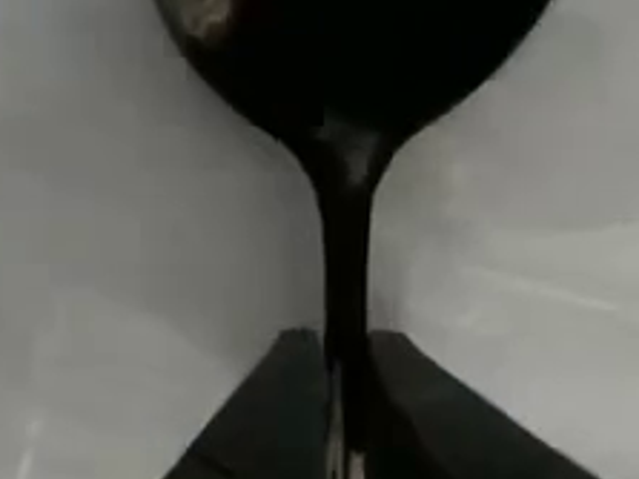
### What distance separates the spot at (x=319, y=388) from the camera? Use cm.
9.0 cm

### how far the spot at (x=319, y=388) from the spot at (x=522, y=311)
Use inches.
1.8 in

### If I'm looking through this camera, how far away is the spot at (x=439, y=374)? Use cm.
9.3 cm

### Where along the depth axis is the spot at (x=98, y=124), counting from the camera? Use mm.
109 mm

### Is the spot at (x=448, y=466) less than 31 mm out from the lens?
No

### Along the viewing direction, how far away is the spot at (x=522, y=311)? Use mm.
127 mm

